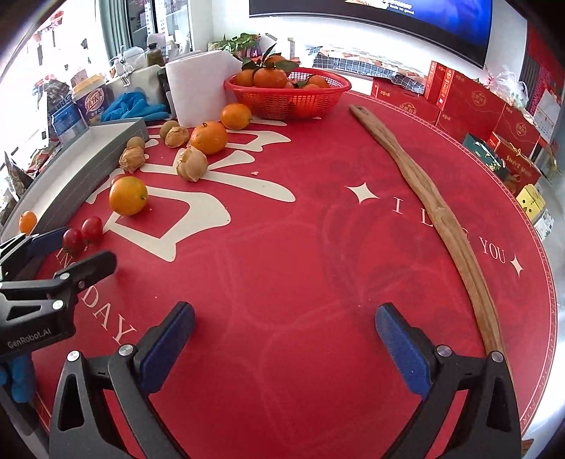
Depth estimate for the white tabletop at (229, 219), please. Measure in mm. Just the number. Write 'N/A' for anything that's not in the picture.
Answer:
N/A
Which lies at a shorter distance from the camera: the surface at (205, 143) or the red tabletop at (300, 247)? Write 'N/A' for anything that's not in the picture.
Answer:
red tabletop at (300, 247)
